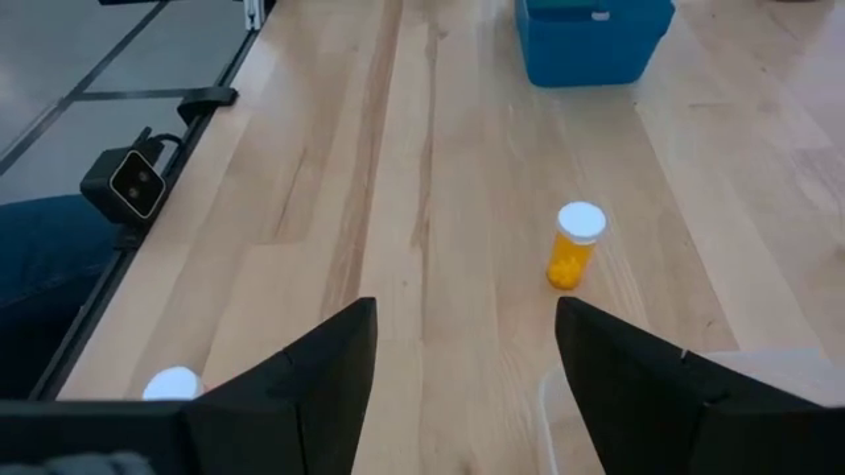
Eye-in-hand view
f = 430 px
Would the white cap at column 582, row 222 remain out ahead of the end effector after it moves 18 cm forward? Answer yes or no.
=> no
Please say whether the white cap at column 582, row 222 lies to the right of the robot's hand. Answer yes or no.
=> yes
